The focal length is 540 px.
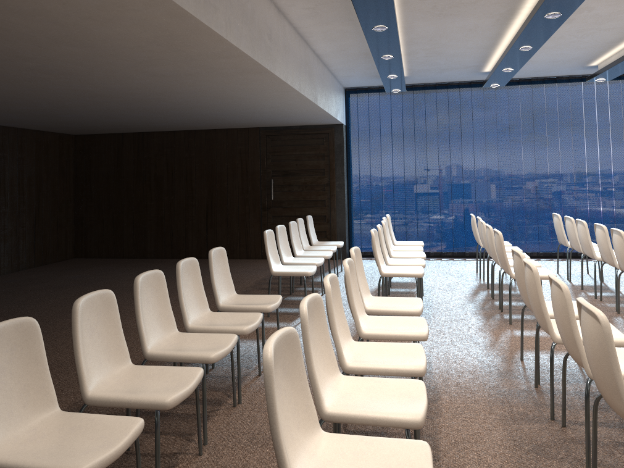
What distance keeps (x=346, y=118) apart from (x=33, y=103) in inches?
212

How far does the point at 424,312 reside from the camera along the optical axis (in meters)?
5.99

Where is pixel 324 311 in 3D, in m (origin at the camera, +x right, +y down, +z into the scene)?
(0.06, 0.38, 2.77)

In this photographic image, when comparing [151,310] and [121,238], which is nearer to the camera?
[151,310]

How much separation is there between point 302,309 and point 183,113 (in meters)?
5.95

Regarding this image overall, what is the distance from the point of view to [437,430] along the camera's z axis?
3.30m

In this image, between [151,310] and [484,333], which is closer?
[151,310]

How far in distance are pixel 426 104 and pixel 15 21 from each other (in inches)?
297

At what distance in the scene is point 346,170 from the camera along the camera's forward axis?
10034mm

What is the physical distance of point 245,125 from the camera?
9636 millimetres

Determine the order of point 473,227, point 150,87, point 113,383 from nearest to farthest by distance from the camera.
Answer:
point 113,383 < point 150,87 < point 473,227

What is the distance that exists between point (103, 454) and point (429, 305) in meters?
4.67

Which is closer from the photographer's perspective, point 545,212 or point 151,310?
point 151,310

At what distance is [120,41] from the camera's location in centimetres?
368

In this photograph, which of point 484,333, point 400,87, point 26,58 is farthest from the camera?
point 400,87

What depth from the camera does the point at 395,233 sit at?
32.5 feet

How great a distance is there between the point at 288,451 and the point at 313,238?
666 cm

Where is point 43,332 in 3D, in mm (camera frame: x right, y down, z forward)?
(-2653, 955, 5565)

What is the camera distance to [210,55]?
4.19 metres

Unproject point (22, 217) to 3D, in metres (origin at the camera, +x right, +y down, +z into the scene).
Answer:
(-5.02, -0.29, 9.46)

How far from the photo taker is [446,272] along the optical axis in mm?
8392

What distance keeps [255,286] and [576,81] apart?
254 inches

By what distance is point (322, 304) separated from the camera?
9.05ft
